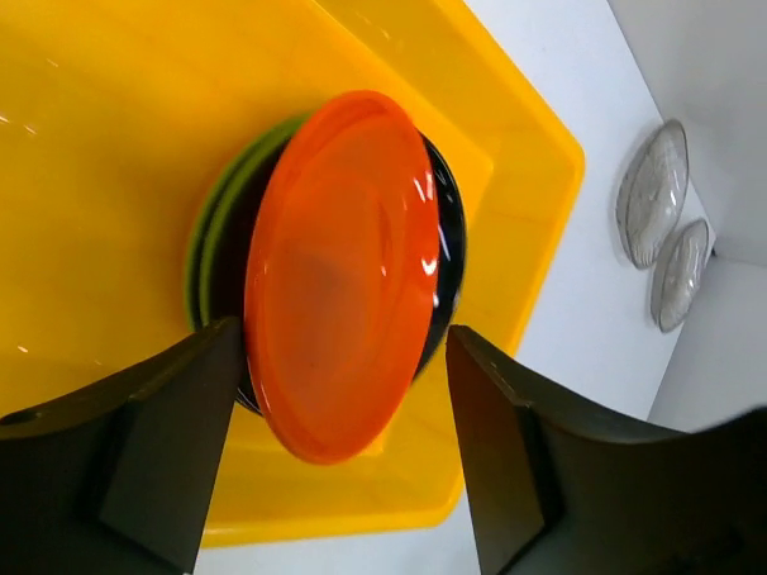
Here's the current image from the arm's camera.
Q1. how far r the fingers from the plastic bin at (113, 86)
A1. 0.127 m

